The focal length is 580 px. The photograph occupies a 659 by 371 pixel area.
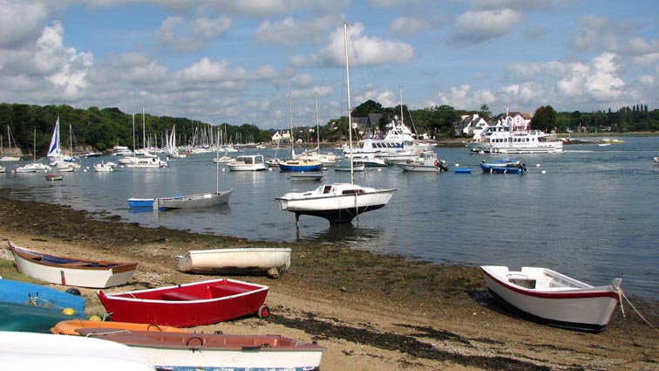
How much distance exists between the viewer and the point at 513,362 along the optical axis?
11117 mm

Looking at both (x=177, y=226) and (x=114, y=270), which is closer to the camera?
(x=114, y=270)

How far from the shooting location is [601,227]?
3183cm

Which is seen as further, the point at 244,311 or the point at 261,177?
the point at 261,177

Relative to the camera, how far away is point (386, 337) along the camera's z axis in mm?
12445

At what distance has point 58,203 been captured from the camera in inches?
1877

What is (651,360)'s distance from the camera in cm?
1195

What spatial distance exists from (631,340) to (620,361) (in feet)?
7.74

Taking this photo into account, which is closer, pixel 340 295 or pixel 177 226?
pixel 340 295

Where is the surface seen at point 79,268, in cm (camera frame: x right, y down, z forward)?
(-646, 214, 1505)

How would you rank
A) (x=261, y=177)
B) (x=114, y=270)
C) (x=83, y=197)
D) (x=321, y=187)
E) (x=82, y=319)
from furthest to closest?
(x=261, y=177), (x=83, y=197), (x=321, y=187), (x=114, y=270), (x=82, y=319)

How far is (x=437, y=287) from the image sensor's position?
18.7 m

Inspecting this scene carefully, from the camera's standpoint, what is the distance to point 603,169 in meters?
79.3

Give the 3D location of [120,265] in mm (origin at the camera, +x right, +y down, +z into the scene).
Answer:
(-5509, 2116, 15352)

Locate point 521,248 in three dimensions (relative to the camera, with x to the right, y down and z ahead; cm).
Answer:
(867, 283, 2623)

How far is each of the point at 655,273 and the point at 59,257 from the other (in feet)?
65.5

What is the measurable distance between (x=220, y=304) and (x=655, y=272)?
1656 cm

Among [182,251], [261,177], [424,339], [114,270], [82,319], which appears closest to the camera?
[82,319]

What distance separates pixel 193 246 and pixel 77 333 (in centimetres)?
1669

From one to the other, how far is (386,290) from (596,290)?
6600 mm

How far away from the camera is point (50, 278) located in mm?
15336

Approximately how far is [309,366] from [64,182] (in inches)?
2883

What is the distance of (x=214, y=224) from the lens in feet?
115
